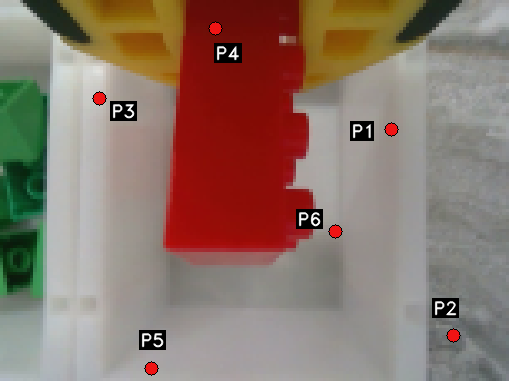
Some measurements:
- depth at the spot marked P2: 17.7cm
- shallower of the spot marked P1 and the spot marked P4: The spot marked P4
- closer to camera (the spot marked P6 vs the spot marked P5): The spot marked P5
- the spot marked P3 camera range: 11.0cm
